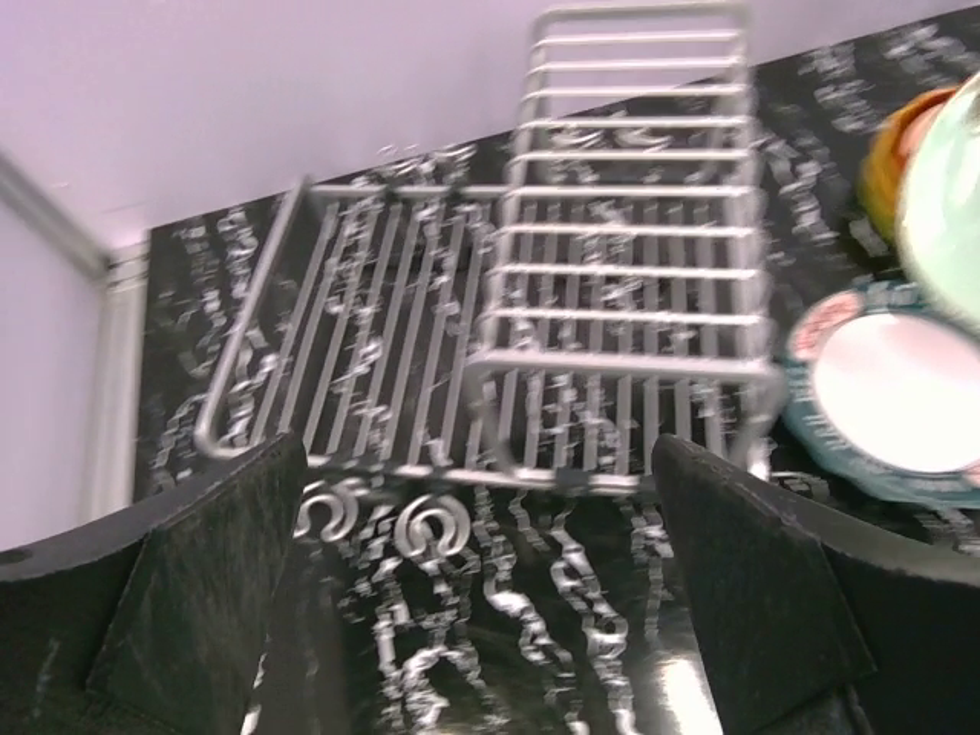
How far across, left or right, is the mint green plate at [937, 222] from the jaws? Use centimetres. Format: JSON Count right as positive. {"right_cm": 27.9}
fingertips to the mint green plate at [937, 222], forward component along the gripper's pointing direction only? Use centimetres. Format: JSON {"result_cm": 23.1}
